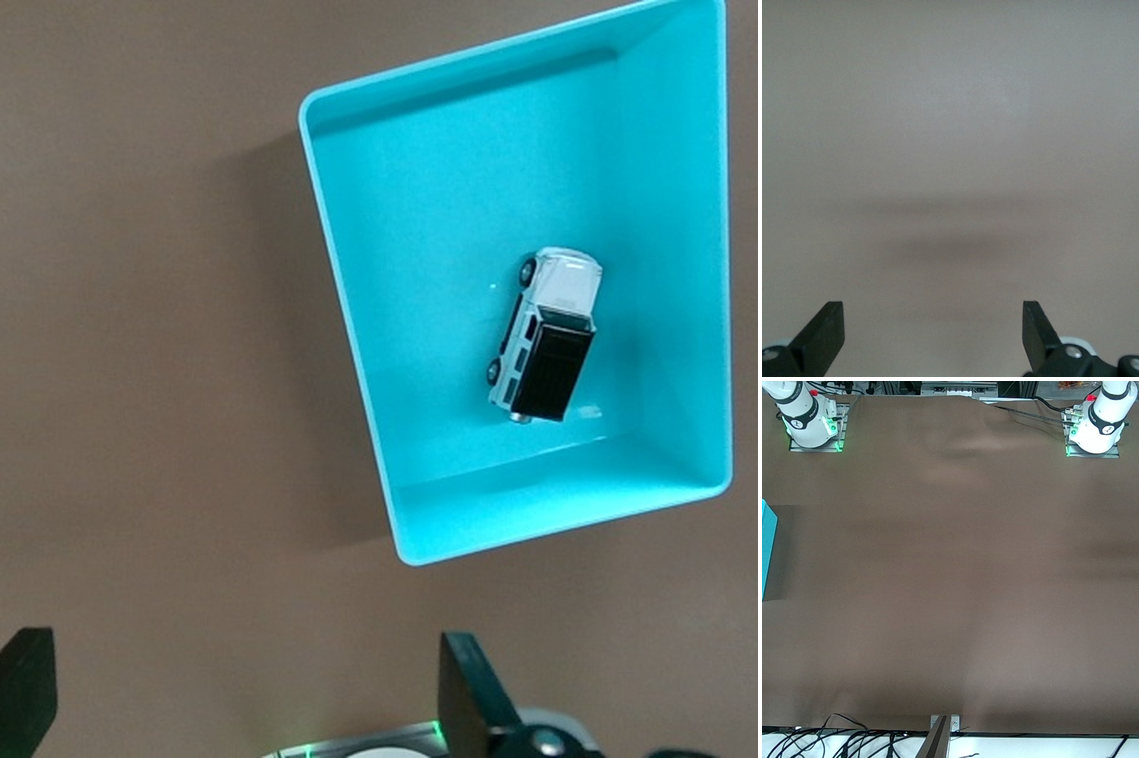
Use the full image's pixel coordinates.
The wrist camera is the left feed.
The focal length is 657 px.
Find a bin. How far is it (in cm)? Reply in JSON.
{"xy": [429, 255], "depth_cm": 49.7}
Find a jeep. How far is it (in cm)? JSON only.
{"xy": [543, 335], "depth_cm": 46.6}
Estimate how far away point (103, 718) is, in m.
0.634
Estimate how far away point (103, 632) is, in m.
0.601
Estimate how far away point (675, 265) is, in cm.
45.5
